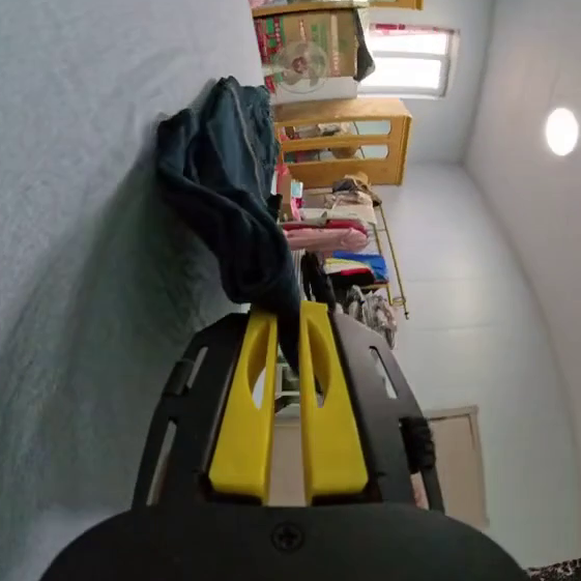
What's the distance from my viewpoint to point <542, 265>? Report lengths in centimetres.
The depth is 240.5cm.
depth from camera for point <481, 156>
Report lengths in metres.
3.339m or so.
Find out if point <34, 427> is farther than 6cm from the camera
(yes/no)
yes
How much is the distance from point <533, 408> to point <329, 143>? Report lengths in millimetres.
It's about 3540mm.
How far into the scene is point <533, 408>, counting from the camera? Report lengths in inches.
Maybe 77.7in.
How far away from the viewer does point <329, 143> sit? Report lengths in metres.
The depth is 3.268m.
